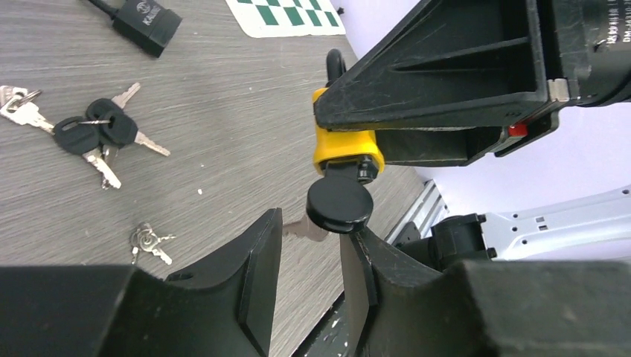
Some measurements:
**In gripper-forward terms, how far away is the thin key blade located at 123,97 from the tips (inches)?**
6.5

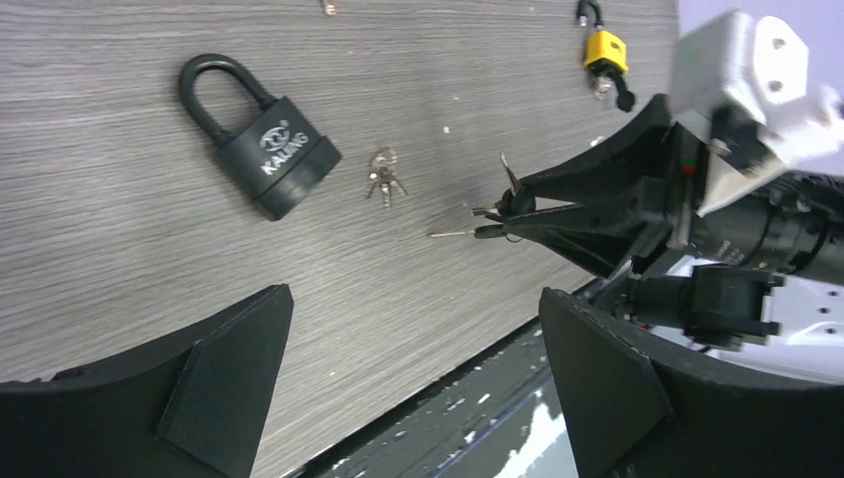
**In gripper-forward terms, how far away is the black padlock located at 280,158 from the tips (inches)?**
4.0

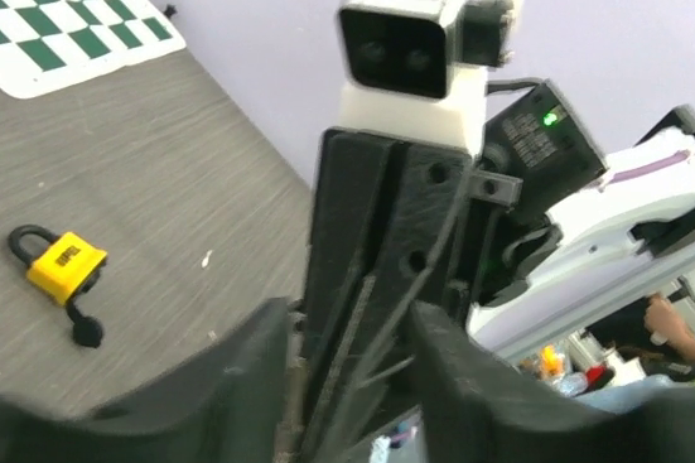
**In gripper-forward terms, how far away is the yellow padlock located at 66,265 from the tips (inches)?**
6.4

